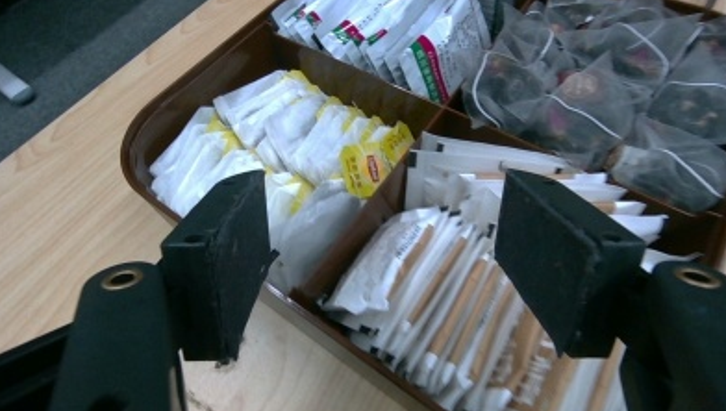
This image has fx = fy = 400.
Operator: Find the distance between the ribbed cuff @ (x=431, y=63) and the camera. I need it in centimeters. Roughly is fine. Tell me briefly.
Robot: I can't see the ribbed cuff here.
Operator: Which sits in front relative to the camera, point (x=719, y=121) or the paper packets @ (x=428, y=300)? Answer in a sentence.
Robot: Of point (x=719, y=121) and the paper packets @ (x=428, y=300), nearest the camera position is the paper packets @ (x=428, y=300).
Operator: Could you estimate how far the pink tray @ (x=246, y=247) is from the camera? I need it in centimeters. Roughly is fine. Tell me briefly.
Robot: No pink tray in view, so I can't say.
Operator: How far from point (x=319, y=376) is the shiny brown tray @ (x=163, y=126)? I need it in centimeters. Roughly is fine. Answer in a sentence.
Robot: A string stretched from the shiny brown tray @ (x=163, y=126) to point (x=319, y=376) would measure 15 centimeters.
